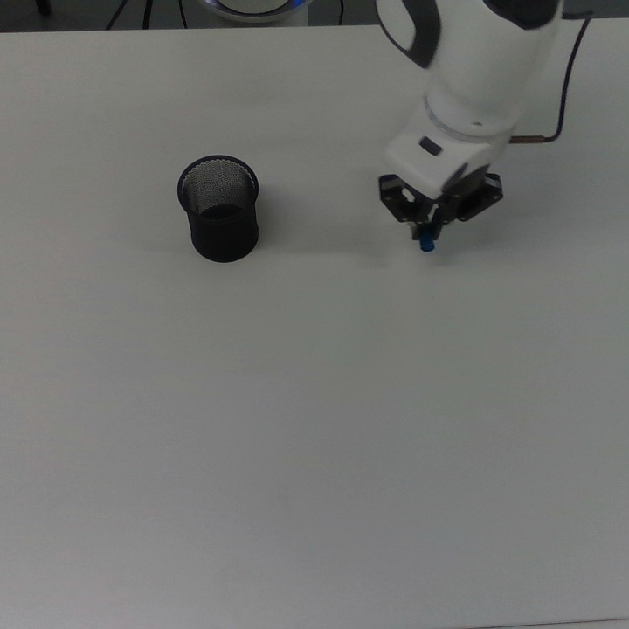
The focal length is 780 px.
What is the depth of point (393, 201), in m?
0.814
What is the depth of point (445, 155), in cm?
67.9
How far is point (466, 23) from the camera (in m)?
0.584
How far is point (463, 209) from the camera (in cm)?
85.0
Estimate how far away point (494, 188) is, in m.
0.815
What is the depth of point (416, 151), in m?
0.684
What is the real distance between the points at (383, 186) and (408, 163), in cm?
12.6
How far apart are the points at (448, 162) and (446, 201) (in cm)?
14.5
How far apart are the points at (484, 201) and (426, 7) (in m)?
0.254
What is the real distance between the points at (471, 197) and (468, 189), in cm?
8.1
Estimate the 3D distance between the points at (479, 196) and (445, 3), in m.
0.261
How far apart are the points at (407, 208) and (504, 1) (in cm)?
30.4
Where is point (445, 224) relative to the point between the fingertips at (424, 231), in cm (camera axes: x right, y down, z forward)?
2.0, -0.6, -2.6
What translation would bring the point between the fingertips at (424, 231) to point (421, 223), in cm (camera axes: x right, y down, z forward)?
-0.8, -0.6, -3.8
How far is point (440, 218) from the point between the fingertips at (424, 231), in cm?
4.6
